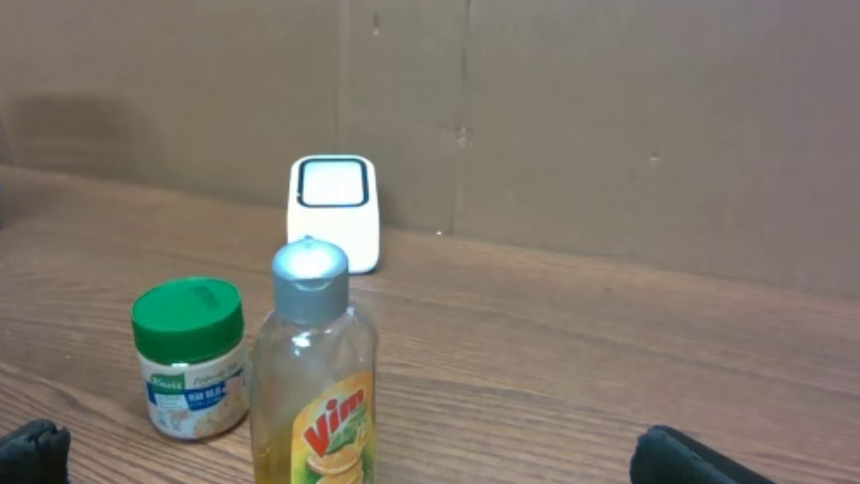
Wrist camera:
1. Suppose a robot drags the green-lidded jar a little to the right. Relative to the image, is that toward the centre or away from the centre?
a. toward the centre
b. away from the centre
a
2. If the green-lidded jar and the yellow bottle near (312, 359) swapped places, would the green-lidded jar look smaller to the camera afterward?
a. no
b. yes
a
